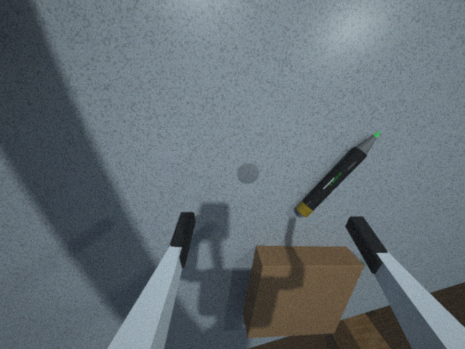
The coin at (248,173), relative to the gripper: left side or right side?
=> left
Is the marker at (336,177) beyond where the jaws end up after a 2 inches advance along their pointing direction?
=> yes
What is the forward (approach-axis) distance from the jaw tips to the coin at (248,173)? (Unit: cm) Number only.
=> 9.7
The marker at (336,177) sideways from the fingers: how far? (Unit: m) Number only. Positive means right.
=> 0.093
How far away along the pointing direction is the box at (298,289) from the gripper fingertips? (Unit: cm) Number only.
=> 3.9
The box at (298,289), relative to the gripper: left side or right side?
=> right
